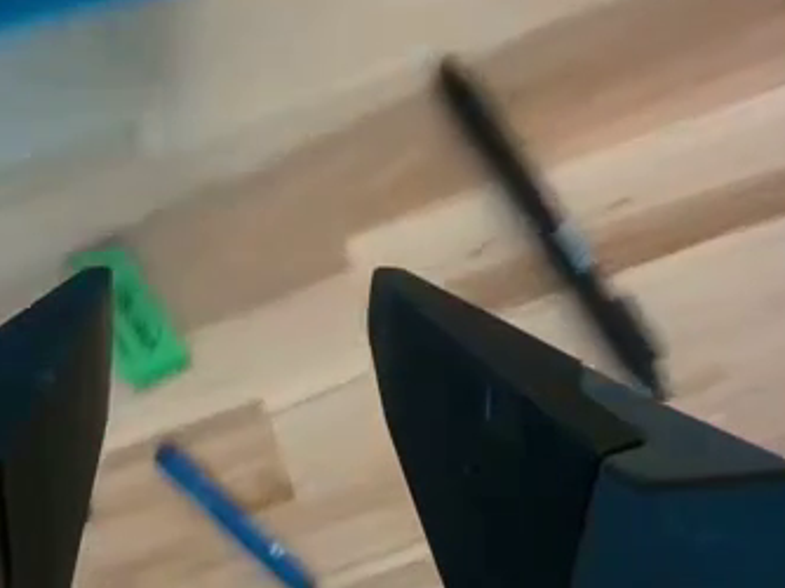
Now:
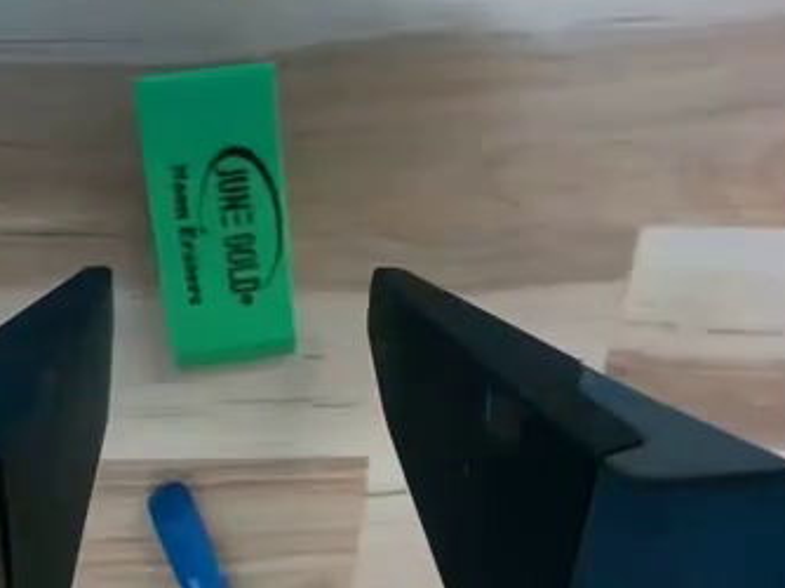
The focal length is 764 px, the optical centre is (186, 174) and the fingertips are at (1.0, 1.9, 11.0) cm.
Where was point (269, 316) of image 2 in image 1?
[166, 352]
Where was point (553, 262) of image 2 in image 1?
[302, 272]
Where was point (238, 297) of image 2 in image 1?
[148, 349]
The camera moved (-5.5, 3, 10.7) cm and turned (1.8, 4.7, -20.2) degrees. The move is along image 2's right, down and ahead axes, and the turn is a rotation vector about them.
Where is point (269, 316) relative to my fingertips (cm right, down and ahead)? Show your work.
Match in image 1: (166, 352)
Lens distortion: small
With the camera's turn undone = (166, 352) rotated by (-1.8, -4.7, 20.2) degrees = (38, 349)
Shift in x = 38 - 269 = -231 px
Pixels from centre = 38 - 186 = -148 px
Depth = (focal length * move right - pixels from centre * move ahead) / shift = (764 * (-5.5) - (-148) * 10.7) / (-231) = (-4202 - (-1583.6)) / (-231) = -2618.4 / (-231) = 11.3 cm
Right of the camera = (x - centre x) * depth / focal length = (269 - 186) * 11.3 / 764 = 1.2 cm
Down from the camera = (y - centre y) * depth / focal length = (316 - 174) * 11.3 / 764 = 2.1 cm
From the fingertips = (right, down, depth) - fingertips = (1.2, 2.1, 11.3) - (1.0, 1.9, 11.0) = (0.2, 0.2, 0.3) cm
Between the fingers? yes
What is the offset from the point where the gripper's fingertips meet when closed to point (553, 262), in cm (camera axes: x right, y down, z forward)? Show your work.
Match in image 1: (302, 272)
Lens distortion: small
With the camera's turn undone = (302, 272) rotated by (-1.8, -4.7, 20.2) degrees = (195, 318)
Shift in x = 195 - 553 = -358 px
Pixels from centre = 195 - 186 = 9 px
Depth = (focal length * move right - pixels from centre * move ahead) / shift = (764 * (-5.5) - 9 * 10.7) / (-358) = (-4202 - 96.3) / (-358) = -4298.3 / (-358) = 12.0 cm
Right of the camera = (x - centre x) * depth / focal length = (553 - 186) * 12.0 / 764 = 5.8 cm
Down from the camera = (y - centre y) * depth / focal length = (262 - 174) * 12.0 / 764 = 1.4 cm
From the fingertips = (right, down, depth) - fingertips = (5.8, 1.4, 12.0) - (1.0, 1.9, 11.0) = (4.8, -0.5, 1.0) cm
Between the fingers? maybe
